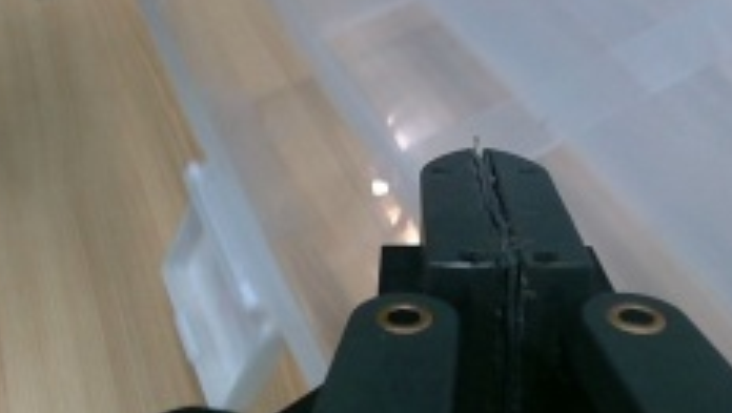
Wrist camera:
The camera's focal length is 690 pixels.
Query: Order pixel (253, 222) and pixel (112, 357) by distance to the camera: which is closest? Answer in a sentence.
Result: The nearer to the camera, of pixel (253, 222) and pixel (112, 357), is pixel (253, 222).
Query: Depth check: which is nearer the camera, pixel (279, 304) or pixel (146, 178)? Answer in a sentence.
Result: Between pixel (279, 304) and pixel (146, 178), the lens is nearest to pixel (279, 304).
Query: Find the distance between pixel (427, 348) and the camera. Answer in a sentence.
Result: The camera depth at pixel (427, 348) is 2.7 inches.
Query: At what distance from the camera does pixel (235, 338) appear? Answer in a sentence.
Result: In this image, the depth of pixel (235, 338) is roughly 8.8 inches.
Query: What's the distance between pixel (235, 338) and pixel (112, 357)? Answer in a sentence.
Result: In the real scene, pixel (235, 338) and pixel (112, 357) are separated by 4.3 inches, point to point.
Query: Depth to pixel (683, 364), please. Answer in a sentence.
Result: In camera coordinates, pixel (683, 364) has a depth of 2.5 inches.
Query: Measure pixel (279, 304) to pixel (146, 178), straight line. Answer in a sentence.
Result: The actual distance between pixel (279, 304) and pixel (146, 178) is close to 7.5 inches.
